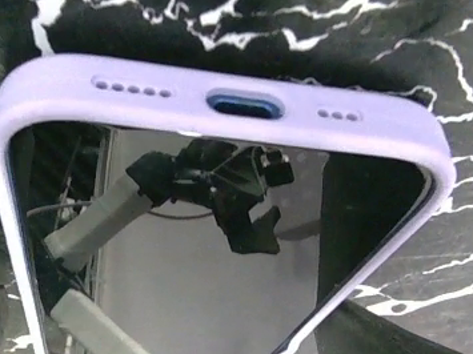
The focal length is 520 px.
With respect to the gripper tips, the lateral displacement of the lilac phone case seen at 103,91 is 0.007 m left.
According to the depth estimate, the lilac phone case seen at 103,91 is 0.073 m from the camera.
